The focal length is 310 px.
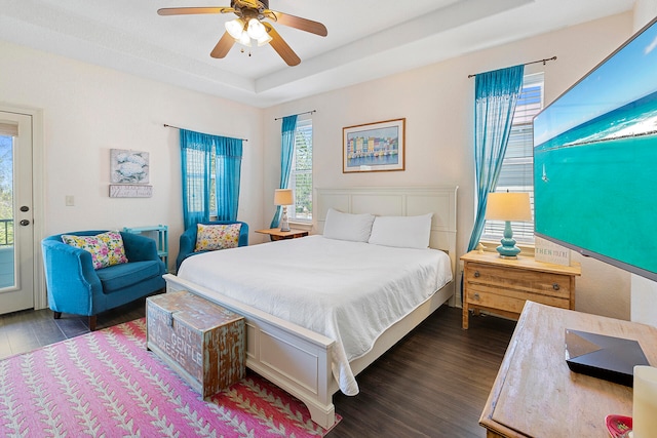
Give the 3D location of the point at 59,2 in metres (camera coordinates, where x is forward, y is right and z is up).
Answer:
(2.69, -2.35, 1.89)

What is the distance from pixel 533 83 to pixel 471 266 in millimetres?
1864

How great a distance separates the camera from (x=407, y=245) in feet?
10.8

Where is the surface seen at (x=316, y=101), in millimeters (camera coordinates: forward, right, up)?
(4652, -178, 1784)

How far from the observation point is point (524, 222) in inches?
113

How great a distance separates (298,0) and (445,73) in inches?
68.8

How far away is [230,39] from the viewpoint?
2.54 meters

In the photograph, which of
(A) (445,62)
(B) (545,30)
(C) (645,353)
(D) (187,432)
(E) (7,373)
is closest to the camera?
(C) (645,353)

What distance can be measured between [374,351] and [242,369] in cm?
88

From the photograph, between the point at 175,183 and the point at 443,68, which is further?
the point at 175,183

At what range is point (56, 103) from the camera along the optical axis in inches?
130

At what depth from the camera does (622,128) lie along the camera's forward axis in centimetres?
78

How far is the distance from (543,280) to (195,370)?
8.59 ft

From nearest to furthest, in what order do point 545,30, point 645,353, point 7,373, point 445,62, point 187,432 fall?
point 645,353 < point 187,432 < point 7,373 < point 545,30 < point 445,62

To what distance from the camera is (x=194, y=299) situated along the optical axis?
7.59 feet

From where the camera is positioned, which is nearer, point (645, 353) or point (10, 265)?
point (645, 353)

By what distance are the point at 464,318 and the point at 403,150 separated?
6.64 ft

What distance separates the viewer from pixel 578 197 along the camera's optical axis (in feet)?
3.33

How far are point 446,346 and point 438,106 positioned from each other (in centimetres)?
253

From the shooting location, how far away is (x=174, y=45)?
349 centimetres

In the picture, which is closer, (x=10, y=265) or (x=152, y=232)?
(x=10, y=265)

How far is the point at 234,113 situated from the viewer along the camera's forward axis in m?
5.00

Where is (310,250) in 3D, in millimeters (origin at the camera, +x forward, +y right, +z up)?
(3180, -186, -329)
